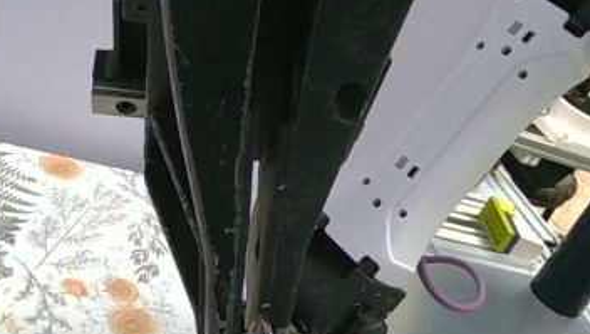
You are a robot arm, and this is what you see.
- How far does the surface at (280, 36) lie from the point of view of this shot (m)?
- Somewhere near 0.163 m.
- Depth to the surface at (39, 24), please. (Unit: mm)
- Its depth is about 679 mm.
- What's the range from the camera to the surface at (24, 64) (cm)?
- 69.5 cm from the camera.
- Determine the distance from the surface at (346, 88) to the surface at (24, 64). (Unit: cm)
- Just about 60.3 cm.
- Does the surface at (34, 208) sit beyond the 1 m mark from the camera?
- No.
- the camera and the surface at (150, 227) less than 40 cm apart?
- No.
